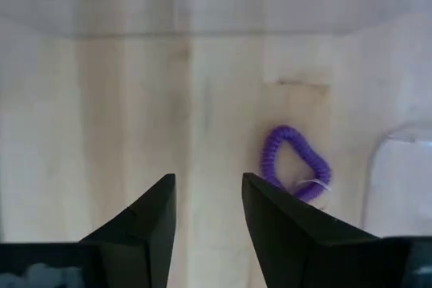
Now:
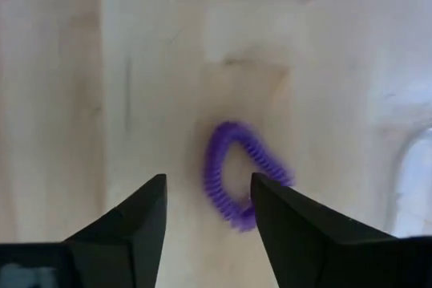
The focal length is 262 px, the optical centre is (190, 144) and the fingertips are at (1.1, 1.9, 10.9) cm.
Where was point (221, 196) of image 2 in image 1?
[273, 182]
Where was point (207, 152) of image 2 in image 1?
[263, 148]
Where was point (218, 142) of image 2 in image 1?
[272, 141]
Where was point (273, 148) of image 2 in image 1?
[315, 146]
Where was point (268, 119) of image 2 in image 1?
[311, 124]
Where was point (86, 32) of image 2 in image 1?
[180, 64]
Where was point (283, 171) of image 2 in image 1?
[323, 164]
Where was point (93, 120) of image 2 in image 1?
[182, 124]
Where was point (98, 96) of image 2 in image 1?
[187, 108]
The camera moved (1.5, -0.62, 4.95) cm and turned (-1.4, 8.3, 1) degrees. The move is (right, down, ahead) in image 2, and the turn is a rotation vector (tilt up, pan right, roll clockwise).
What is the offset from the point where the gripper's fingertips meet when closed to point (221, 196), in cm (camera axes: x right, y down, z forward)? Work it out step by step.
Match in image 1: (273, 182)
Lens distortion: small
Corrected for the turn = (273, 182) rotated by (1.4, -8.3, -1) degrees = (233, 173)
Disparity in y = 173 - 196 = -23 px
Pixels from centre = 173 - 144 = 29 px
Depth = (focal length * move down - pixels from centre * move ahead) / disparity = (262 * (-0.62) - 29 * 4.95) / (-23) = (-162.44 - 143.55) / (-23) = -305.99 / (-23) = 13.3 cm
Right of the camera = (x - centre x) * depth / focal length = (221 - 190) * 13.3 / 262 = 1.6 cm
Down from the camera = (y - centre y) * depth / focal length = (196 - 144) * 13.3 / 262 = 2.6 cm
Offset = (right, down, depth) - fingertips = (1.6, 2.6, 13.3) - (1.1, 1.9, 10.9) = (0.5, 0.7, 2.4) cm
Between the fingers? no
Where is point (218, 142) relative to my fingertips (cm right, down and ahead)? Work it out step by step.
Match in image 1: (272, 141)
Lens distortion: small
Corrected for the turn = (272, 141) rotated by (1.4, -8.3, -1) degrees = (232, 134)
Disparity in x = 232 - 218 = 14 px
Pixels from centre = 232 - 190 = 42 px
Depth = (focal length * move right - pixels from centre * move ahead) / disparity = (262 * 1.5 - 42 * 4.95) / 14 = (393 - 207.9) / 14 = 185.1 / 14 = 13.2 cm
Right of the camera = (x - centre x) * depth / focal length = (218 - 190) * 13.2 / 262 = 1.4 cm
Down from the camera = (y - centre y) * depth / focal length = (142 - 144) * 13.2 / 262 = -0.1 cm
Offset = (right, down, depth) - fingertips = (1.4, -0.1, 13.2) - (1.1, 1.9, 10.9) = (0.3, -2.0, 2.3) cm
Between the fingers? no
